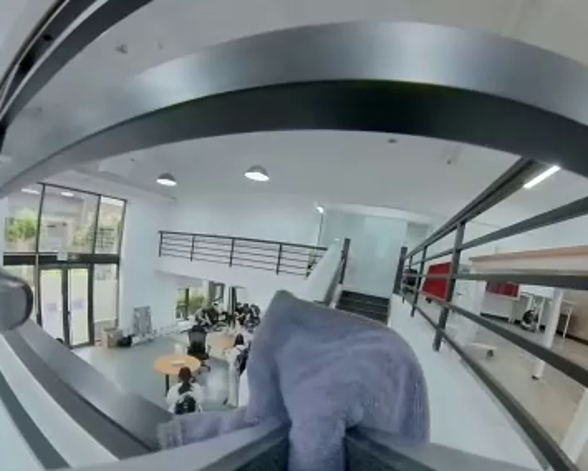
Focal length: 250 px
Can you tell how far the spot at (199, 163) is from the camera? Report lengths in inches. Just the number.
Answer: 294.3
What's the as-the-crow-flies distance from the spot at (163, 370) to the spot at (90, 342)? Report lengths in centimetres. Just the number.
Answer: 400.9
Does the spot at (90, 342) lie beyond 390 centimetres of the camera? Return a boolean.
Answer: true
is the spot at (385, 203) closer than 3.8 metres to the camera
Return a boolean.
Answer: false
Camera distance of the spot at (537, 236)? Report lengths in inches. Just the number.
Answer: 173.2
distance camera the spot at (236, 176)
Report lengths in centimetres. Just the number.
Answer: 750.2
